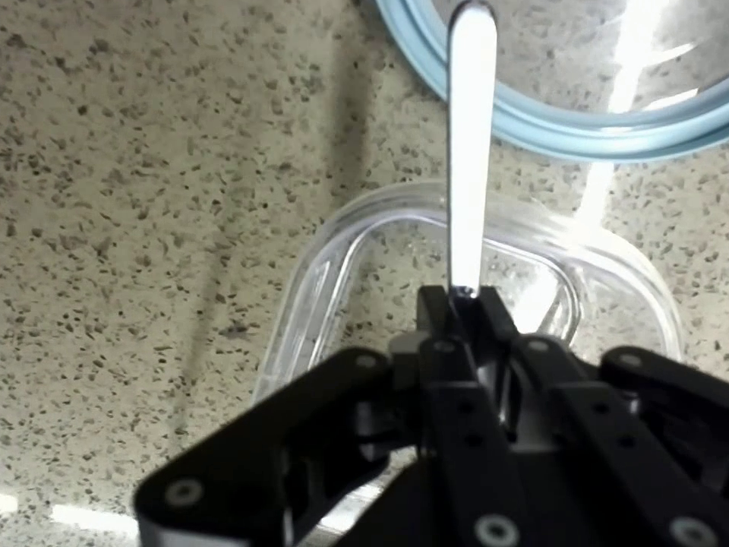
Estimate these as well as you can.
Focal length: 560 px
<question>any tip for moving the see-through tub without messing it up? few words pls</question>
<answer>Grip the rim gently, don't squeeze hard.</answer>
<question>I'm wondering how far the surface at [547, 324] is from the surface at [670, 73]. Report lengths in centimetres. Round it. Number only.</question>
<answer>11</answer>
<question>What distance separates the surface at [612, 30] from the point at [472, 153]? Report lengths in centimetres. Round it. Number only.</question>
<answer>11</answer>
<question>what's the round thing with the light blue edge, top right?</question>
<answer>It looks like a round, clear lid with a light blue rim.</answer>
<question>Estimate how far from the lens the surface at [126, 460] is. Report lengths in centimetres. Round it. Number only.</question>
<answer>26</answer>
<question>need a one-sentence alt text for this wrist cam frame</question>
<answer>A black gripper holds a shiny metal utensil above a clear plastic container on a speckled countertop.</answer>
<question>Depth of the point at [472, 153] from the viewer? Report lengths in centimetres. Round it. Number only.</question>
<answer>14</answer>
